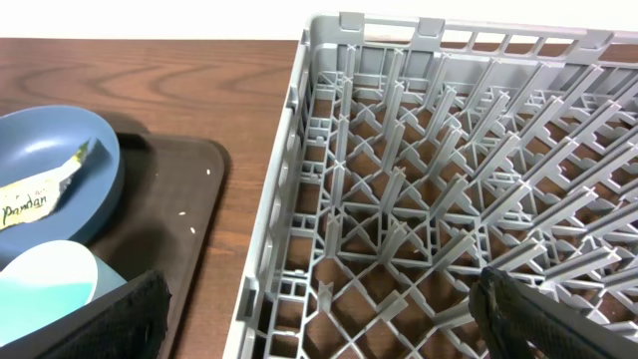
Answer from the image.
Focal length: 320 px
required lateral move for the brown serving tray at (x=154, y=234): left
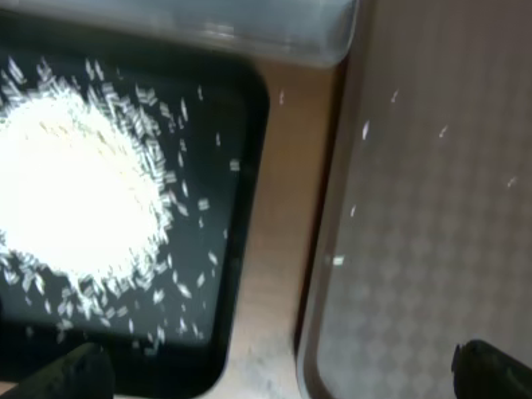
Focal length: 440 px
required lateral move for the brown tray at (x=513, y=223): right
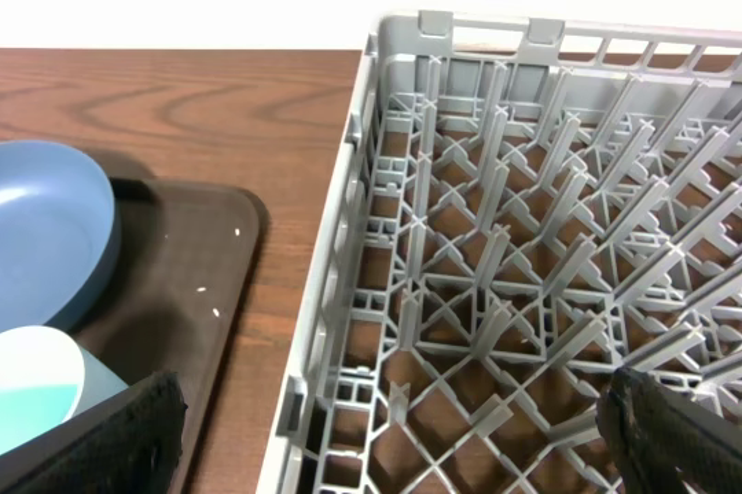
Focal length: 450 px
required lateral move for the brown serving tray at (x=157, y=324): left
